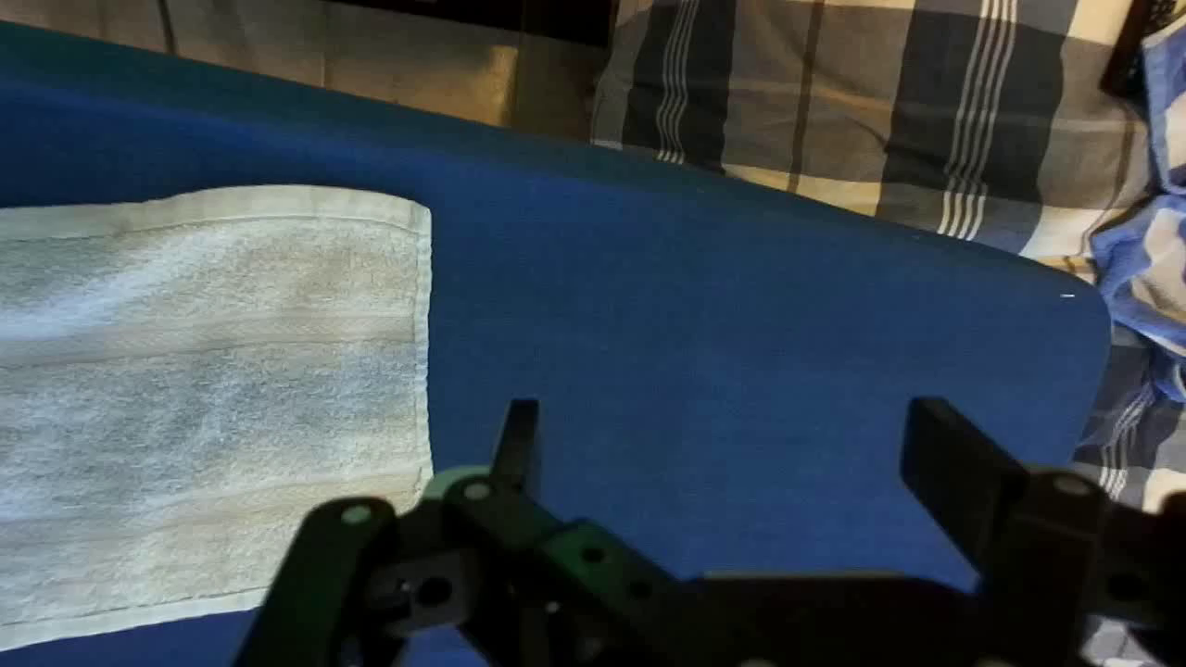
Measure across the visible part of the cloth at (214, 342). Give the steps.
Real span ≈ 23.0 cm
Opposite edges: (214, 190), (215, 612)
Span in the image = √((215 - 214)² + (612 - 190)²) = 422 px
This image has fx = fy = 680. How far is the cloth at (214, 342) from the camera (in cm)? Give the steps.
Distance from the camera = focal length × real span / span in the image = 680 × 23.0 / 422 = 37.1 cm
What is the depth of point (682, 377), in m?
0.42
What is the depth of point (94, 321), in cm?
32.3
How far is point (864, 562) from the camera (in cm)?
50.5
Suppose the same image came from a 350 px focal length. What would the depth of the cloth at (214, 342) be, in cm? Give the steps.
Distance from the camera = focal length × real span / span in the image = 350 × 23.0 / 422 = 19.1 cm
